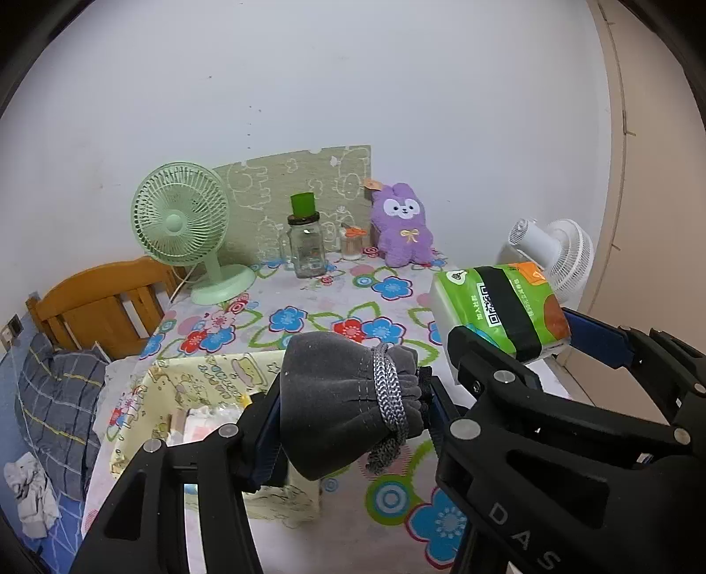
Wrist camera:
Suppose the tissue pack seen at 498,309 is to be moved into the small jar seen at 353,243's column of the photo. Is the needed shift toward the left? Yes
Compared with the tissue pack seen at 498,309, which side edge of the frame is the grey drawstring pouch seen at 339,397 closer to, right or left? Left
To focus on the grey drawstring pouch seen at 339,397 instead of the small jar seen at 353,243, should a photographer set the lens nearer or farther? Nearer
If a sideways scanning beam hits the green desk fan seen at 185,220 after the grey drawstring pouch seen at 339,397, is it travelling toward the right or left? Left
